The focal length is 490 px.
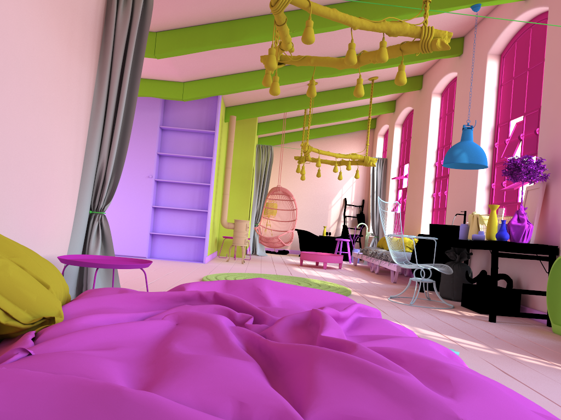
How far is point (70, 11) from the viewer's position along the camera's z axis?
3.38m

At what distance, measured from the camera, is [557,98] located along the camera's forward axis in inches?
205

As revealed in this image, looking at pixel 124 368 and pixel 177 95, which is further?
pixel 177 95

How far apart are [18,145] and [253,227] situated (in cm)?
918

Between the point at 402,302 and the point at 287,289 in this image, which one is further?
the point at 402,302

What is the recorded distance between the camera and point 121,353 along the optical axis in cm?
141

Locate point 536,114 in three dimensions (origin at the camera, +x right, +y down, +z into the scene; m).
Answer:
(3.15, -1.25, 5.99)

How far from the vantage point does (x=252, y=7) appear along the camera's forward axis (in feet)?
18.2

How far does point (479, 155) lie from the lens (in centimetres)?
570

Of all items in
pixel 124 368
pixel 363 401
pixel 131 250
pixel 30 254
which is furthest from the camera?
pixel 131 250

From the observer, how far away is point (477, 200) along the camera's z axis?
275 inches

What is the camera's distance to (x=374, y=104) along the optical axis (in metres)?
12.0

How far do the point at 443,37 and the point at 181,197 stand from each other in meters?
5.87

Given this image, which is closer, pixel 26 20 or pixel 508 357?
pixel 26 20

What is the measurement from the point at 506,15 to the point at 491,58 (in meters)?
0.65

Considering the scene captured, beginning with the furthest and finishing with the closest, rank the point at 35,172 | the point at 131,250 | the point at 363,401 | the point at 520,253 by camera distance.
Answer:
the point at 131,250 > the point at 520,253 > the point at 35,172 > the point at 363,401

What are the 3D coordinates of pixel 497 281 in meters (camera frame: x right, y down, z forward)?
(2.17, 0.66, 4.86)

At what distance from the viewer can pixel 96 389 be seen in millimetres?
1004

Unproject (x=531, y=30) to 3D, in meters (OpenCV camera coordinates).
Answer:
(3.24, -2.40, 6.28)

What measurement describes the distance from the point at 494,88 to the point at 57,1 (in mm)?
5984

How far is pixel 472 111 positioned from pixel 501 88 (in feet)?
1.77

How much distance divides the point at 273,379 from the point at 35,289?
0.92 m

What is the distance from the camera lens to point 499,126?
6.88 m
